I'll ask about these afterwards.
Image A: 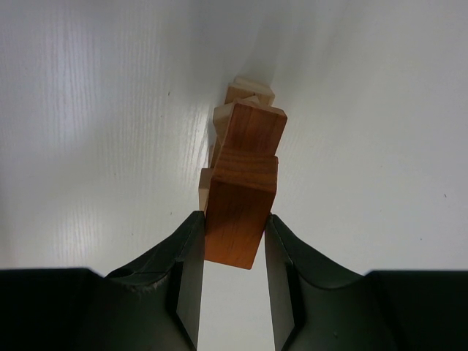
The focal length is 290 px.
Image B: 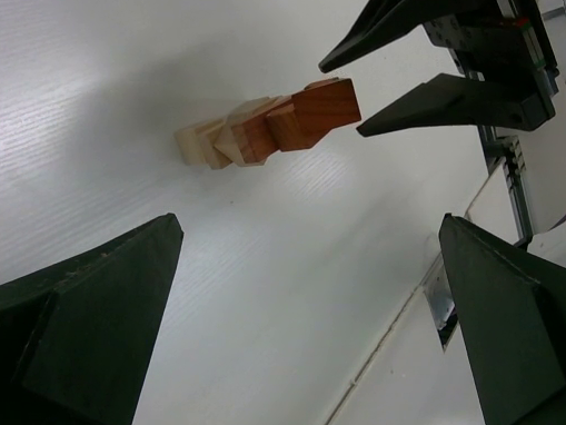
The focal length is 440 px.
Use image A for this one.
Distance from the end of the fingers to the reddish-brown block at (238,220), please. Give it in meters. 0.009 m
